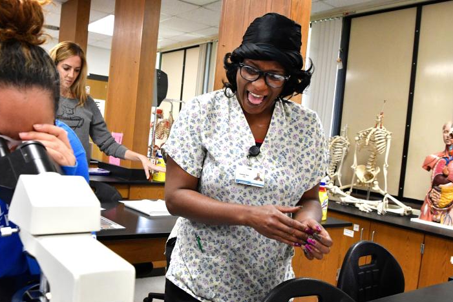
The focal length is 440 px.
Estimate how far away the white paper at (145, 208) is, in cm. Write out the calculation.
Edge pixels: (121, 202), (170, 215)
Real size ≈ 29.4 cm
Size in pixels = √((170 - 121)² + (215 - 202)²) = 51 px
Depth = focal length × real size / size in pixels = 440 × 29.4 / 51 = 253.6 cm
